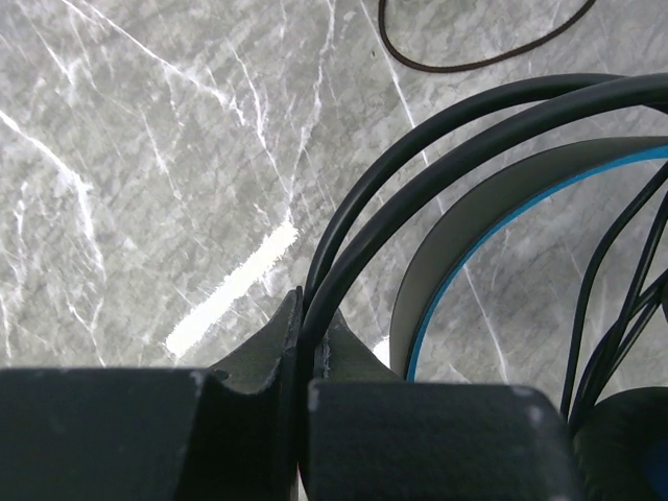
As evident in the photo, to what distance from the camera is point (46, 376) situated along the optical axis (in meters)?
0.034

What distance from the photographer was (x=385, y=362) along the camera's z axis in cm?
31.1

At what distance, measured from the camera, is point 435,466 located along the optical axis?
0.096 feet

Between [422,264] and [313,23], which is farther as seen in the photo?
[313,23]

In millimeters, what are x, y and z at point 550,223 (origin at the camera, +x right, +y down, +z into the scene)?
(160, -22, 298)

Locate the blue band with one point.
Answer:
(491, 204)

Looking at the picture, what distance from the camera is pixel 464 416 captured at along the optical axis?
1.24 inches

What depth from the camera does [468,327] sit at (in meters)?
0.307

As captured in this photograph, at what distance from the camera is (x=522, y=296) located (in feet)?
0.995

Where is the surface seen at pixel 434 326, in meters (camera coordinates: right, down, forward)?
(0.077, 0.055, 0.308)

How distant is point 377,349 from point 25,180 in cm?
30.2

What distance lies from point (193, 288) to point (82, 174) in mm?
122

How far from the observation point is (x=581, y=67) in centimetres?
29.0

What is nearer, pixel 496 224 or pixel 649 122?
pixel 496 224

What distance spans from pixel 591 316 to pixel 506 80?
0.607 feet

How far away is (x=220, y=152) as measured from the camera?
0.306 meters

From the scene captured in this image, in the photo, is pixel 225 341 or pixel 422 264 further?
pixel 225 341

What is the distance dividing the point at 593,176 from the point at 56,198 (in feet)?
1.329
